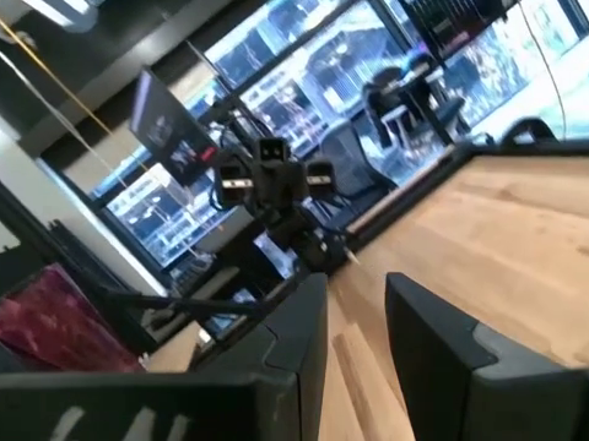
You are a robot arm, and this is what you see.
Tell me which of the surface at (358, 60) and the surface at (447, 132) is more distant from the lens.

the surface at (358, 60)

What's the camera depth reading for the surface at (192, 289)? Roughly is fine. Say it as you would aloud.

one hundred twenty-five centimetres

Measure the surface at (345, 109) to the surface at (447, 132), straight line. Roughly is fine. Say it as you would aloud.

one hundred six centimetres

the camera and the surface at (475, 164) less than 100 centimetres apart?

yes

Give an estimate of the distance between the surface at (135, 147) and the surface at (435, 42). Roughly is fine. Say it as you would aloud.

two hundred sixty-three centimetres

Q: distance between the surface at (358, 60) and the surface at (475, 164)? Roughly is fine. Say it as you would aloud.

three hundred twenty-one centimetres

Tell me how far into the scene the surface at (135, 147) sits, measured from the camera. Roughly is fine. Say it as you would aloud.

three hundred sixty-two centimetres

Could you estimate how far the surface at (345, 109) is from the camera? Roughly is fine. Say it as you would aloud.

three hundred seventy-one centimetres

